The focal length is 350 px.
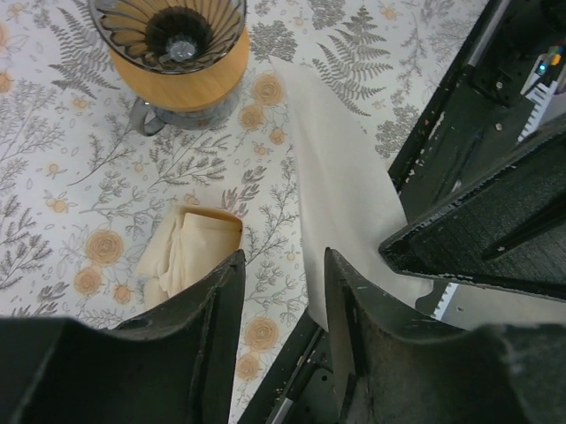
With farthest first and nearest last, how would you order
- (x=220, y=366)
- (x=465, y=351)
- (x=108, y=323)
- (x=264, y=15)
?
(x=264, y=15), (x=108, y=323), (x=220, y=366), (x=465, y=351)

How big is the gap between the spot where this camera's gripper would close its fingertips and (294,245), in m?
0.265

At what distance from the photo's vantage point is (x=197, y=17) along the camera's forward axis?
11.75 inches

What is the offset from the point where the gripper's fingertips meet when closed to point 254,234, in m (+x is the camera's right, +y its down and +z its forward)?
(-0.038, 0.006, 0.258)

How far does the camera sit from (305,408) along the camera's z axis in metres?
0.400

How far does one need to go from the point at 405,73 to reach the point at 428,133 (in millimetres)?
84

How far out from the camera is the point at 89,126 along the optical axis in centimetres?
38.4

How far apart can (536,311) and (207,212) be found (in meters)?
0.447

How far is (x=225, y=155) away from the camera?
0.406m

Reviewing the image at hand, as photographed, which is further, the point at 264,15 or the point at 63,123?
the point at 264,15

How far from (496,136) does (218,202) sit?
0.375 meters

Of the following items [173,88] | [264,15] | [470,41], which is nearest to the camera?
[173,88]

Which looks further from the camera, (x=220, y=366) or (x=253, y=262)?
(x=253, y=262)

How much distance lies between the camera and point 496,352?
33 mm

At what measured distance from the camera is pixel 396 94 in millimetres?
444

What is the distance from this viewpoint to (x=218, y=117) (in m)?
0.386

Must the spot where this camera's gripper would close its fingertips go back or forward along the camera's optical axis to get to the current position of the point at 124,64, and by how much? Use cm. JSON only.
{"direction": "forward", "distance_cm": 14.1}

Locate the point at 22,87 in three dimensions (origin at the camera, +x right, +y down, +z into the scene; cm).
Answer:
(-29.1, -13.8, 37.5)

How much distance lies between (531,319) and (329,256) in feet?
1.501

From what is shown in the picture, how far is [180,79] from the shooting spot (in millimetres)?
297

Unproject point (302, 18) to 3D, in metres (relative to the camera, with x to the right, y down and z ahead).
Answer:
(0.018, -0.244, 0.429)

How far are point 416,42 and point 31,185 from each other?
495 mm

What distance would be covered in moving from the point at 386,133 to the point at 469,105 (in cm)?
12.4

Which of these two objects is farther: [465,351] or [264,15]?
[264,15]

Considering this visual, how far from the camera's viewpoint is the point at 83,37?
38.7 cm

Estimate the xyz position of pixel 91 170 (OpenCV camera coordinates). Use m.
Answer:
(-0.219, -0.048, 0.382)

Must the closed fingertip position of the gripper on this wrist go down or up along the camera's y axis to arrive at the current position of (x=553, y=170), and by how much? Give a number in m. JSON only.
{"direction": "up", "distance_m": 0.033}
